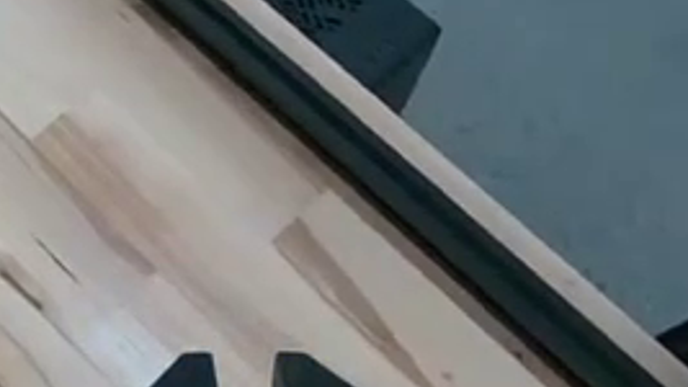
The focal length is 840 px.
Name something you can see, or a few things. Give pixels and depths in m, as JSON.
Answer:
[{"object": "black frame rail", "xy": [287, 99], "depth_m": 0.412}]

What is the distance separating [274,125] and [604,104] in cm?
141.7

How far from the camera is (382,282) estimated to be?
397mm

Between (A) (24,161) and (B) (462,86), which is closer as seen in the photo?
(A) (24,161)

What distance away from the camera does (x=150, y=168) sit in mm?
397

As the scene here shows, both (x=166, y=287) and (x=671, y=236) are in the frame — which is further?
(x=671, y=236)

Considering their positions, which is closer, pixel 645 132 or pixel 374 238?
pixel 374 238

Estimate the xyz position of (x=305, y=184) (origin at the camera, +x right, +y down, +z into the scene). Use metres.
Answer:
(-0.020, -0.004, 0.410)

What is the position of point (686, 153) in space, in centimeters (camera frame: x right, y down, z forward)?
(61.4, -6.9, 172.3)

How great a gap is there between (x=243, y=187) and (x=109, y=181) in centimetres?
6.4

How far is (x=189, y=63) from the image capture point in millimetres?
426

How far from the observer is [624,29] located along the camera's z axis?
1828 millimetres

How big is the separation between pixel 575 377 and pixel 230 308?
0.154 m

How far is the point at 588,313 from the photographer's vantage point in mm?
395

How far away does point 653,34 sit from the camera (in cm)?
183.4

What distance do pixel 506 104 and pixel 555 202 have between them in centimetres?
21.1

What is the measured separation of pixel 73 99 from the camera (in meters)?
0.404

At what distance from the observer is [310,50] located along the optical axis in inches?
17.06
